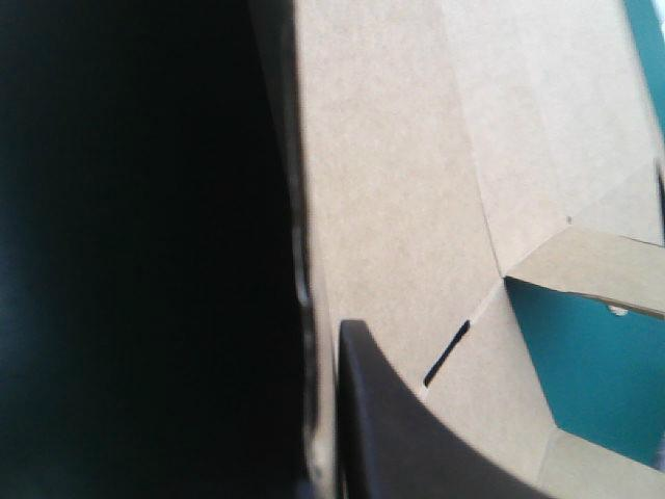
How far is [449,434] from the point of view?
0.073 metres

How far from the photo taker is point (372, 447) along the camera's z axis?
69mm

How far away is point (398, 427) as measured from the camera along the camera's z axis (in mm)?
74

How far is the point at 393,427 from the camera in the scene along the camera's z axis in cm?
7.4

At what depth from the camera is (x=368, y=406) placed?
3.16 inches

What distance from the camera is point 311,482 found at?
0.065m

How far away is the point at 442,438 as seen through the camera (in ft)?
0.236

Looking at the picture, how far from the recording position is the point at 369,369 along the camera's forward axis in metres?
0.092
